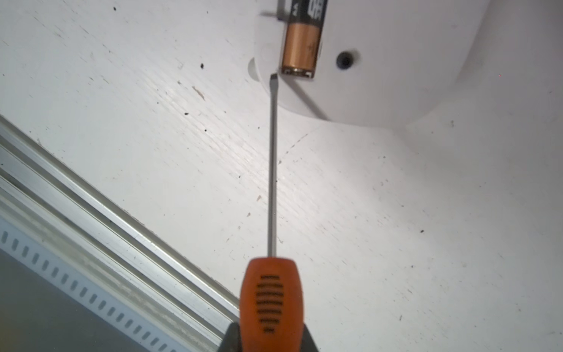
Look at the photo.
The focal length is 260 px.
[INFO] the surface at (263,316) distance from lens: 3 in
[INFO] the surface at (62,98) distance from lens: 7 in
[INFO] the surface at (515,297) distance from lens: 8 in
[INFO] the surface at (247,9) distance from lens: 6 in
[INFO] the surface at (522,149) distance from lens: 6 in
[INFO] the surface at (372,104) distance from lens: 5 in
